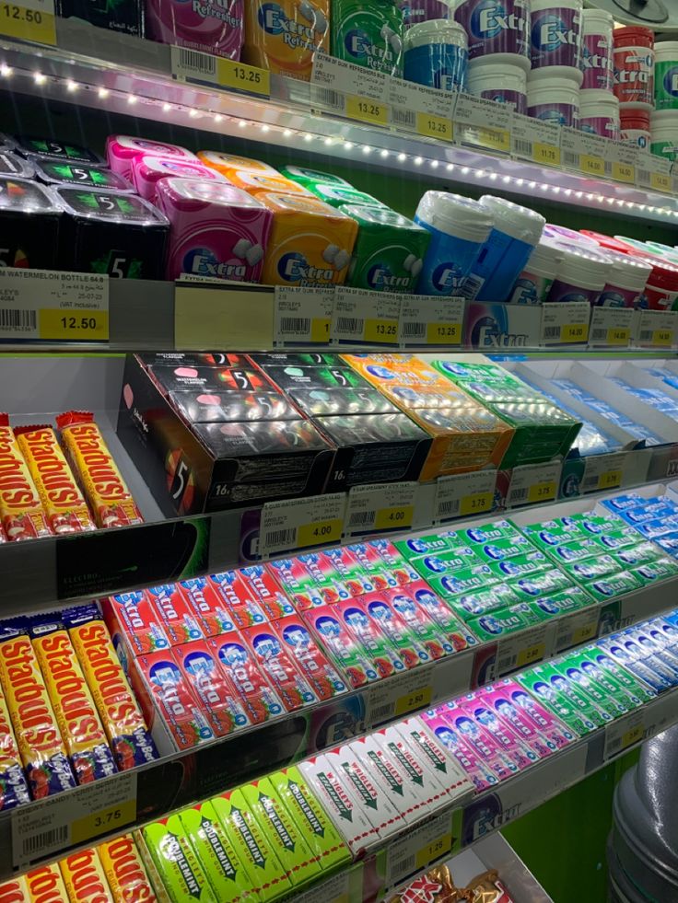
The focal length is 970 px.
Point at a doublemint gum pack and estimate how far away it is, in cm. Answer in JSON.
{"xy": [251, 844], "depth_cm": 60.5}
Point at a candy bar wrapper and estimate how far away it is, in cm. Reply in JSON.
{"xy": [72, 702], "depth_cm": 55.0}
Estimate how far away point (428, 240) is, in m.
0.635
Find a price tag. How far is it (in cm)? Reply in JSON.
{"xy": [73, 818], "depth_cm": 47.1}
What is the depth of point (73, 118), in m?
0.685
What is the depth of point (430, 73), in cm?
67.4
